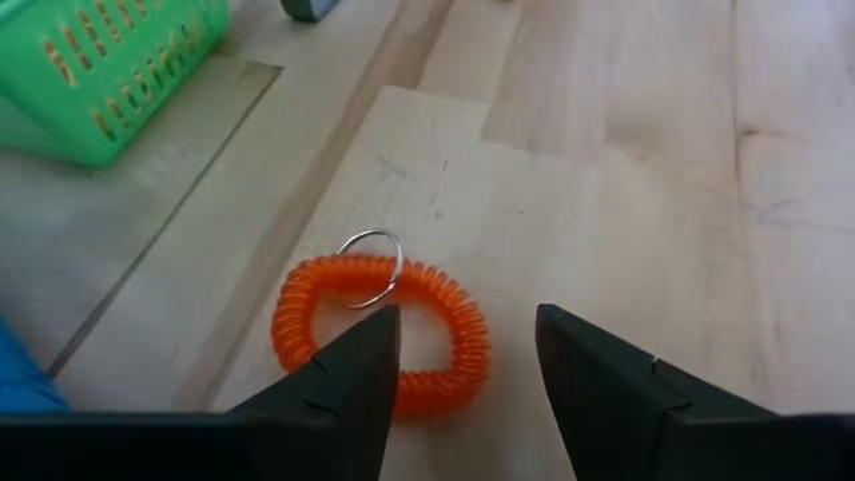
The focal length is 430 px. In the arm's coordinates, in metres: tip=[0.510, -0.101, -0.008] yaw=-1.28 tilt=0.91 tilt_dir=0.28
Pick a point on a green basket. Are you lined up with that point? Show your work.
Green basket: at (99, 55)
Where the gripper would land if it went straight down: (470, 324)
Error right in the image ~ -0.113 m
Error up in the image ~ 0.078 m
Image right, in the arm's axes = (cos(yaw), sin(yaw)) = (cos(-1.28), sin(-1.28)) = (0.287, -0.958)
Image up, in the arm's axes = (-sin(yaw), cos(yaw)) = (0.958, 0.287)
Move = error right * image right + error up * image up = -0.113 * (0.287, -0.958) + 0.078 * (0.958, 0.287) = (0.042, 0.131) m
New position = tip + move = (0.510, -0.101) + (0.042, 0.131) = (0.552, 0.030) m
Length of the move = sqrt(0.042**2 + 0.131**2) = 0.138 m
Lined up (within 0.02 m)? 0.138 >= 0.02, so no
